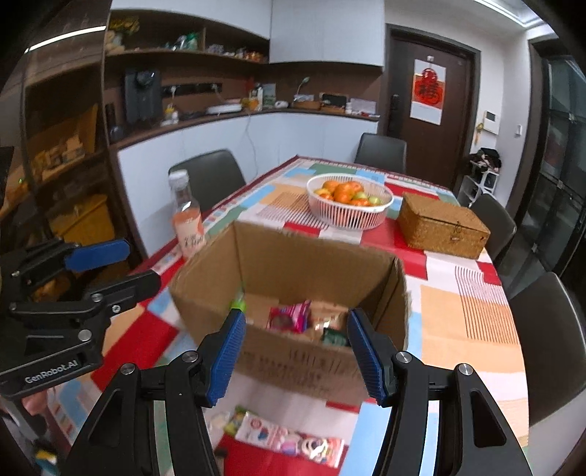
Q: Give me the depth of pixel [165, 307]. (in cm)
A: 35.9 cm
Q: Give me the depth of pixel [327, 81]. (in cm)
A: 170.8 cm
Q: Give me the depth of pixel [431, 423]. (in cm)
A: 20.3 cm
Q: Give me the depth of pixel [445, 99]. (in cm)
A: 151.0 cm
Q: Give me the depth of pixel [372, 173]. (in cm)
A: 102.5 cm
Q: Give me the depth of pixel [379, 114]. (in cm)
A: 173.8 cm
